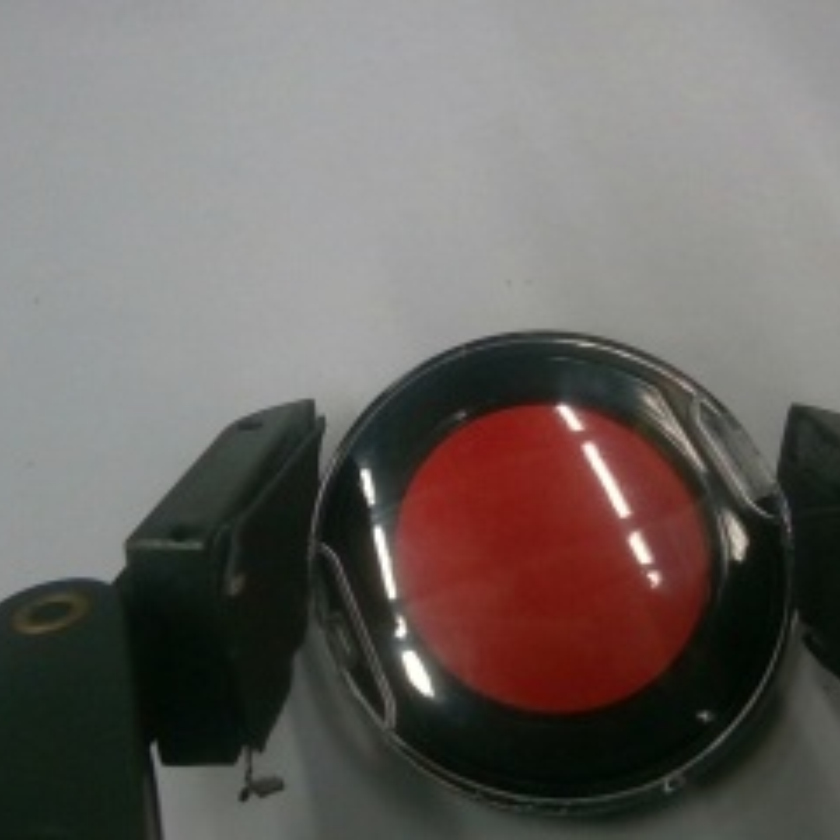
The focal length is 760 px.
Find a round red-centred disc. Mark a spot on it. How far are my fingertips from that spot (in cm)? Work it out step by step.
Where the fingertips would meet: pixel (531, 463), depth: about 11.2 cm
Round red-centred disc: pixel (551, 547), depth: about 9.6 cm
Forward = object depth - fingertip depth = 9.6 - 11.2 = -1.6 cm
Right of the fingertips: about 0.1 cm
Down from the fingertips: about 1.0 cm
Distance = sqrt(forward^2 + right^2 + down^2) = sqrt((-1.6)^2 + 0.1^2 + 1.0^2) = 1.9 cm
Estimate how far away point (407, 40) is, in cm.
14.8
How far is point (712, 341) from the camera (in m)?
0.12
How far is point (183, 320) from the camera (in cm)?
12.2
